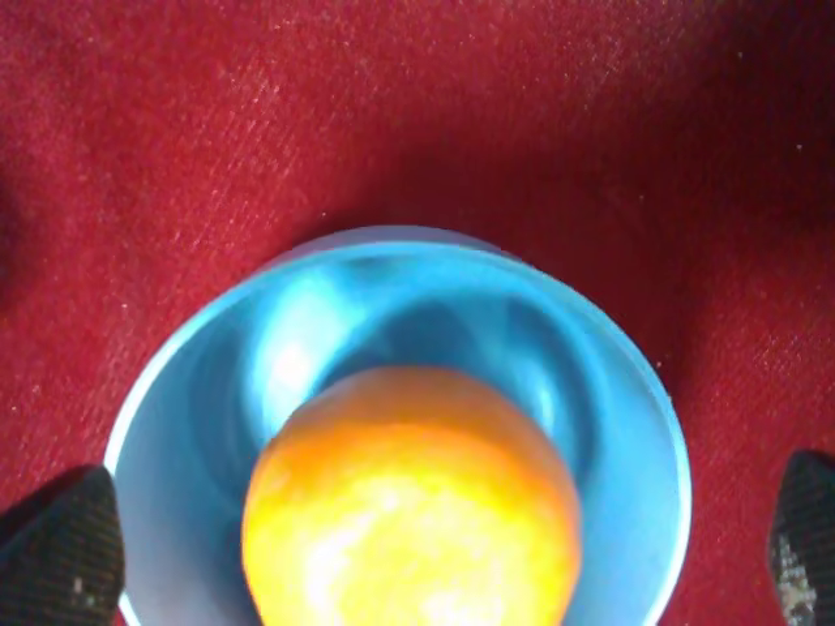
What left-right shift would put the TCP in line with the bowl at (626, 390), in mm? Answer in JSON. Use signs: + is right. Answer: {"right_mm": 42}
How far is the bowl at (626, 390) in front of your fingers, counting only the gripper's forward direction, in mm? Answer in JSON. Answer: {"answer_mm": 54}
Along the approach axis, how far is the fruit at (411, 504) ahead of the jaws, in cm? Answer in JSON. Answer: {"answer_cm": 2.3}
